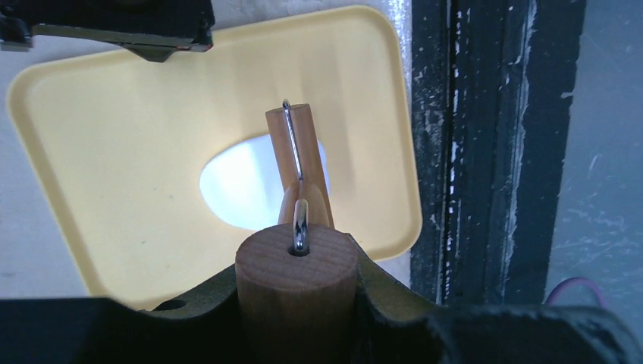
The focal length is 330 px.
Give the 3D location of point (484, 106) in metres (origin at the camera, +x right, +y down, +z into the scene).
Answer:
(0.143, -0.070, 0.292)

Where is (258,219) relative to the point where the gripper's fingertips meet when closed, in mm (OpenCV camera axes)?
(-54, 7, 146)

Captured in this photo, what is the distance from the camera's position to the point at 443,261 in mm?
335

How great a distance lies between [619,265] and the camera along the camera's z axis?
34.5 centimetres

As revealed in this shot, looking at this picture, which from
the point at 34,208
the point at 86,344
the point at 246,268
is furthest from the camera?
the point at 34,208

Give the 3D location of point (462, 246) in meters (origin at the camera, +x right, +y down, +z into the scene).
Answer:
(0.137, 0.062, 0.326)

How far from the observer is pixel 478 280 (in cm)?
33.6

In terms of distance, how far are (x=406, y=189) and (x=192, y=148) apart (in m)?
0.195

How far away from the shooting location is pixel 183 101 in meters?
0.267

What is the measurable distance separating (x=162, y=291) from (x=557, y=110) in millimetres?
405

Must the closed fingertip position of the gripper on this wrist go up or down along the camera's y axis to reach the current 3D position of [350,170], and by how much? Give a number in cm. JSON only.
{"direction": "up", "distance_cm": 3.7}

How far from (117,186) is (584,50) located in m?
0.425

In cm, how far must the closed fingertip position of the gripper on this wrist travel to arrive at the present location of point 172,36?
12.5

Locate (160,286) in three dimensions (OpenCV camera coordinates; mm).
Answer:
(-157, 96, 305)

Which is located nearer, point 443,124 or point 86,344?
point 86,344

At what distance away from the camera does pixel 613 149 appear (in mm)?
311

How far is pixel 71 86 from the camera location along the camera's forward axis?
0.255 m

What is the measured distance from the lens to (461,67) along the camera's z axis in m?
0.282

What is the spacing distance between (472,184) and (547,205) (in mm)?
82

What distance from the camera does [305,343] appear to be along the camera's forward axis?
0.081m

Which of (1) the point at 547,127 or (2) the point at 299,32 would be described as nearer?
(2) the point at 299,32

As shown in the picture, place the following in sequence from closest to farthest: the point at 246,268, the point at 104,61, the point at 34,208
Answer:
the point at 246,268 → the point at 104,61 → the point at 34,208

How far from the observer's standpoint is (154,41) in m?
0.168

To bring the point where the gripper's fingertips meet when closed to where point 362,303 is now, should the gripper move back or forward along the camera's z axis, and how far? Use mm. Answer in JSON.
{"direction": "back", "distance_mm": 65}

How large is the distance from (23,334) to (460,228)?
1.088 ft
